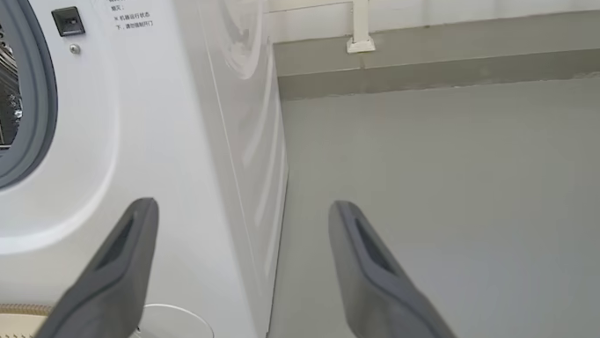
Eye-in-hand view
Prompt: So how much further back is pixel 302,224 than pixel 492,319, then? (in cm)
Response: 17.1 cm

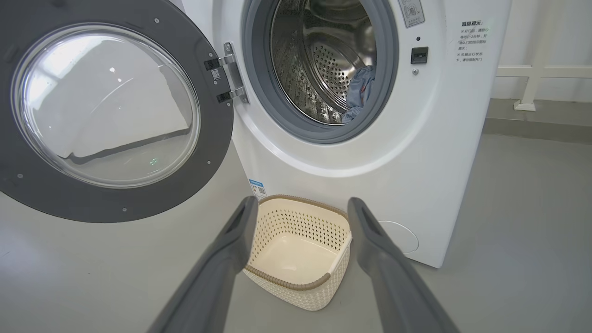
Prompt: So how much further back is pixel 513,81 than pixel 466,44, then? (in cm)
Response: 58.9 cm

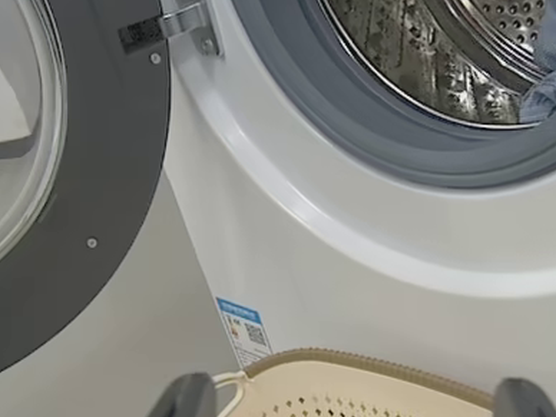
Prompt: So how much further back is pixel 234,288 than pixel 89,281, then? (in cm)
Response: 14.8 cm

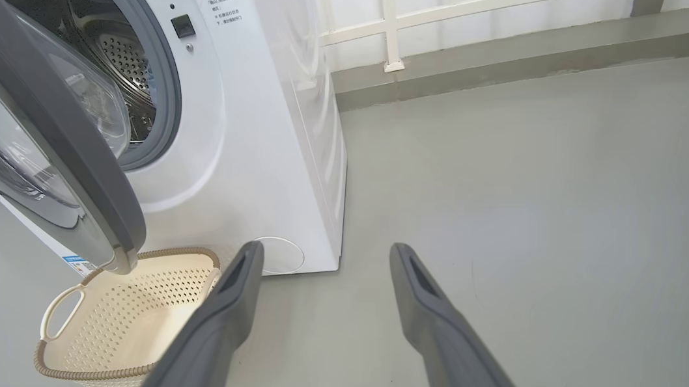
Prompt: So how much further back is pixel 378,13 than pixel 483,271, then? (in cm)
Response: 50.1 cm

